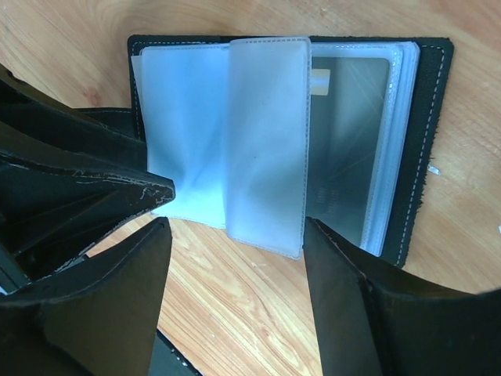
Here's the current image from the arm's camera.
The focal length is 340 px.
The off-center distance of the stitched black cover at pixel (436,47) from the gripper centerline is 0.084 m right.
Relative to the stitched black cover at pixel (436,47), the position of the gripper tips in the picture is lower.
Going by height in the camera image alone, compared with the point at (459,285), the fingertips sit higher.
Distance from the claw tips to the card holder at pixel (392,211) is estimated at 0.078 m.
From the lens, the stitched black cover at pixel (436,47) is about 0.130 m away.
